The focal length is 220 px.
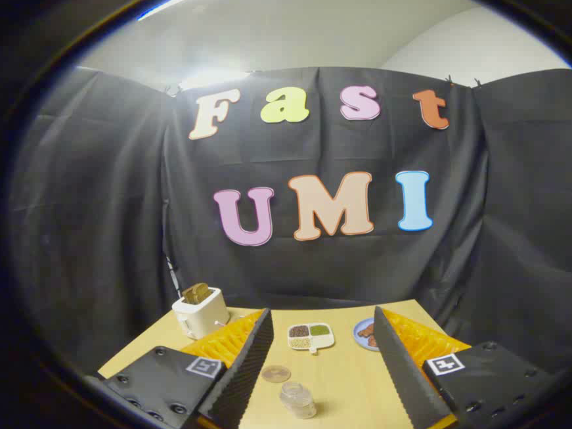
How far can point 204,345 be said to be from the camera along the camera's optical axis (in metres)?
0.090

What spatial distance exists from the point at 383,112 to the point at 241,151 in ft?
2.297

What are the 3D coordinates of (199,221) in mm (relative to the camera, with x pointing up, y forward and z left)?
(-36, 1054, 448)

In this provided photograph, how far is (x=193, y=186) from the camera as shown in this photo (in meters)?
1.036

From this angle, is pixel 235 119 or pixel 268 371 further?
pixel 235 119

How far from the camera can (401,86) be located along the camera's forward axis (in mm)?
796

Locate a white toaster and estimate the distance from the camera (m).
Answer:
(199, 311), 0.599 m

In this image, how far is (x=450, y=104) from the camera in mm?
739

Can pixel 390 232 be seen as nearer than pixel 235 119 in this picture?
Yes

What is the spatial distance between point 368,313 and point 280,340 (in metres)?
0.382

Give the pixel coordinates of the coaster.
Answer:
(276, 374)

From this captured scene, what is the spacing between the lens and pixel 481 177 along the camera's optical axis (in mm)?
705

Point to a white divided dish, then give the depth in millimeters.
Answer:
[310,337], 614 millimeters

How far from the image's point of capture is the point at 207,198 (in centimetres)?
103.4

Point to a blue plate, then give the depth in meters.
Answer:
[365,334], 0.573 meters

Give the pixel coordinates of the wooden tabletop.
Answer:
(350, 403)

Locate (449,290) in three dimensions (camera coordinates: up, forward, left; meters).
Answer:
(-0.409, 0.732, -0.749)

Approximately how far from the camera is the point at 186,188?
1.041m

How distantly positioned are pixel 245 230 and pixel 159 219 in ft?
1.717

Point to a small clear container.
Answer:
(298, 399)

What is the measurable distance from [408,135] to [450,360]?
40.49 inches

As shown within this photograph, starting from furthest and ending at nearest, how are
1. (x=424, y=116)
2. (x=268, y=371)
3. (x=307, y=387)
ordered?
(x=424, y=116) > (x=268, y=371) > (x=307, y=387)

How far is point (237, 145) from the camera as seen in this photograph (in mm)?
979
